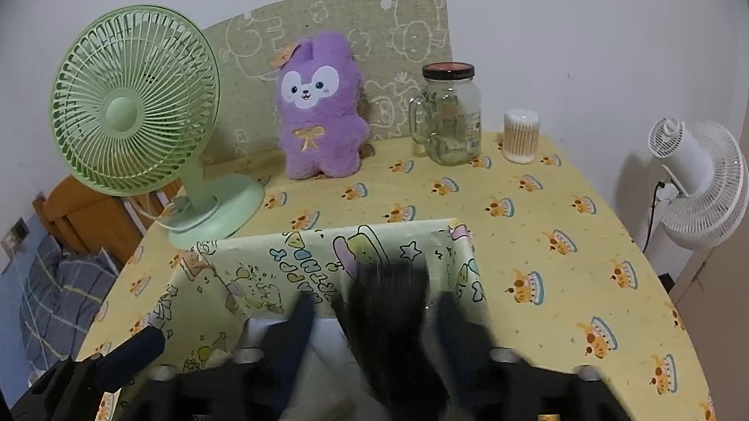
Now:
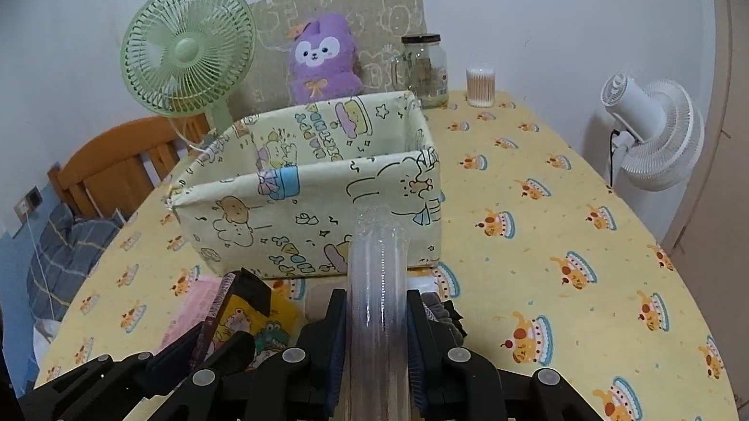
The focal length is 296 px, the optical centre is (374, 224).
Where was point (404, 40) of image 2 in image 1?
[426, 74]
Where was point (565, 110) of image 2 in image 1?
[603, 151]
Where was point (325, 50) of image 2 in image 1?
[319, 85]
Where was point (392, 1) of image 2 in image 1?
[407, 15]
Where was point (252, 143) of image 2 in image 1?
[216, 278]
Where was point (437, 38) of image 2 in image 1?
[471, 72]
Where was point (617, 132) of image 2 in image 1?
[662, 184]
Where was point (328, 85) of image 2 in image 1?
[325, 135]
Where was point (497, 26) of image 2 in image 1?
[538, 51]
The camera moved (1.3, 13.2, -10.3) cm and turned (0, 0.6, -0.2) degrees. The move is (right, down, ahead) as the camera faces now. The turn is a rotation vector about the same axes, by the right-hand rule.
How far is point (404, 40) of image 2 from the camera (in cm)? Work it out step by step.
Same point in image 1: (426, 74)
Lens distortion: too large to triangulate
Estimated depth ≈ 45.2 cm
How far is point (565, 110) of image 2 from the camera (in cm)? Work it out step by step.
Same point in image 1: (603, 151)
Lens distortion: too large to triangulate
Estimated depth ≈ 60.1 cm
